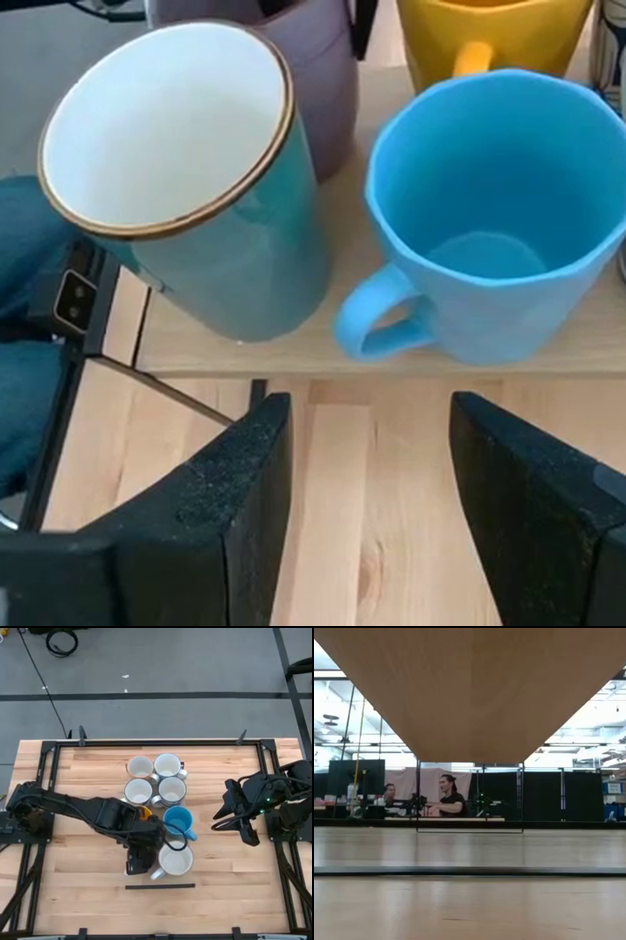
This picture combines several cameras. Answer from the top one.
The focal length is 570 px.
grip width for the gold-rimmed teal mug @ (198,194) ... 0.090 m
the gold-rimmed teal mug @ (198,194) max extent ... 0.128 m
